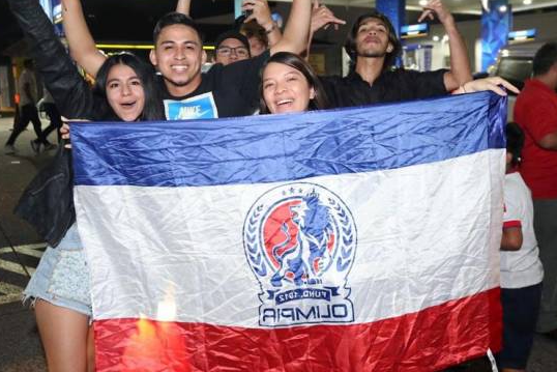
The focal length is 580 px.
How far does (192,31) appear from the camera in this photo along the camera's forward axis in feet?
9.17

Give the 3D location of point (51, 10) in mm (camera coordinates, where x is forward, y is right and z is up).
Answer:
(13303, -5284, 4067)

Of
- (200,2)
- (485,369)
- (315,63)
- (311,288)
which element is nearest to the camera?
(311,288)

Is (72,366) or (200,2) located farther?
(200,2)

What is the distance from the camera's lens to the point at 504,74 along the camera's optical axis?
7.91 m

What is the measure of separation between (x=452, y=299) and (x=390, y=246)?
346mm

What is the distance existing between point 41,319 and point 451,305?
1.64 metres

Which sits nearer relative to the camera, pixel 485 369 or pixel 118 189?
pixel 118 189

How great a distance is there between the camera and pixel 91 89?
8.98 feet

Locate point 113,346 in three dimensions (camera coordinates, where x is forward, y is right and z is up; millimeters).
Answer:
(2339, -657, -636)

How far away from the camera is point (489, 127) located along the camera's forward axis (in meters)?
2.33

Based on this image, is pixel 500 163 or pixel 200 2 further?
pixel 200 2

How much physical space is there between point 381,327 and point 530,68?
6.31 m

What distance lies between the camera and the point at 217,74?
2.93m

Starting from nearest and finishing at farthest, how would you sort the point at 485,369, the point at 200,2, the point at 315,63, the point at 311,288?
the point at 311,288 → the point at 485,369 → the point at 315,63 → the point at 200,2

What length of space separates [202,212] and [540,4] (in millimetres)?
25675

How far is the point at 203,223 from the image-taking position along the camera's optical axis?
7.41 ft

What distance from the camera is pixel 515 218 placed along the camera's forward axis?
116 inches

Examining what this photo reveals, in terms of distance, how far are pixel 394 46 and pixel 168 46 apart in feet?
5.60

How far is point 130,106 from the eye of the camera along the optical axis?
103 inches

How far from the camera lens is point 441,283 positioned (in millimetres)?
2265

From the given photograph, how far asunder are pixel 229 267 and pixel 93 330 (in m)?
0.63

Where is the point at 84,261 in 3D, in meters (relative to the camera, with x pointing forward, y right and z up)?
(2.37, -0.79, -0.31)
